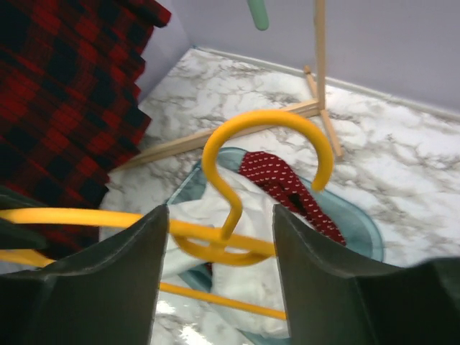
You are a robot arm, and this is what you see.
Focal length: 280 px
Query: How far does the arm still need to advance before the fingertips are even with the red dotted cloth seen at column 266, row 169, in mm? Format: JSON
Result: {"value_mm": 216}
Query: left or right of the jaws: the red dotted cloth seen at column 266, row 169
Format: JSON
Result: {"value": "right"}
